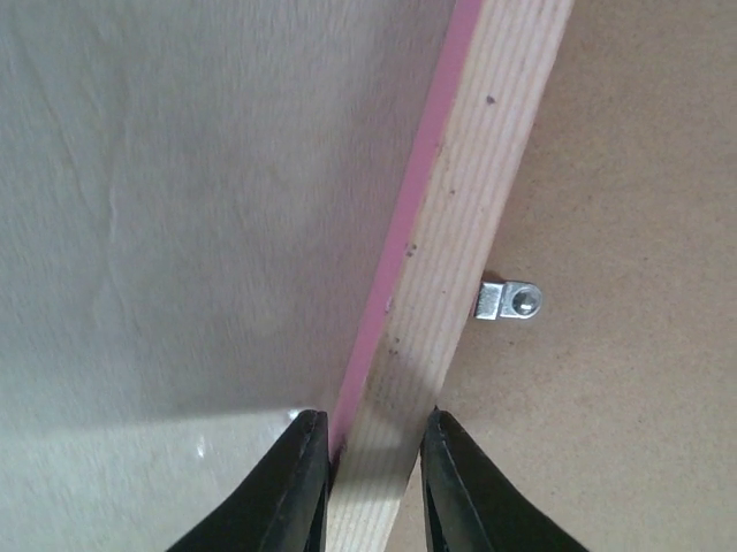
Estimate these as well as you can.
Question: What's the z-distance of the small metal clip located at 502,299 from the camera?
Answer: 9.2 centimeters

Question: What is the real-world size of the small metal clip located at 502,299 at its longest?
Answer: 1.4 centimeters

